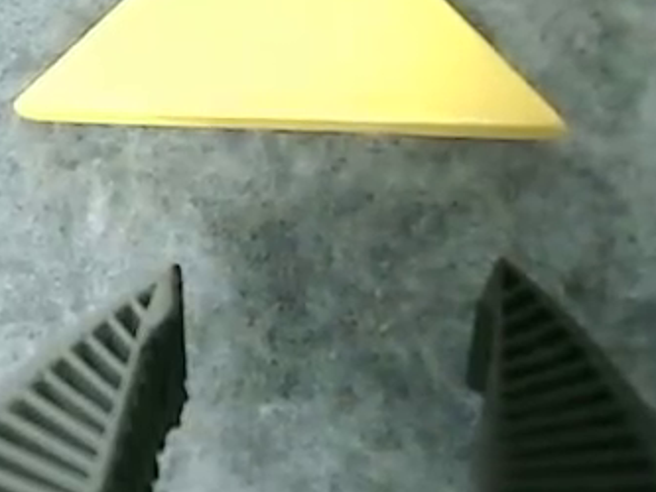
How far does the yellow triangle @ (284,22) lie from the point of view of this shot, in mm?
134 mm.

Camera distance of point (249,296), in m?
0.138 m.

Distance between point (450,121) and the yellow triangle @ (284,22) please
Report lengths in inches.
1.2 in.

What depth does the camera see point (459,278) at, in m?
0.132 m.

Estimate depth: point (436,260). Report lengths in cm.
13.3 cm.

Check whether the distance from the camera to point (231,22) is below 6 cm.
Nope.

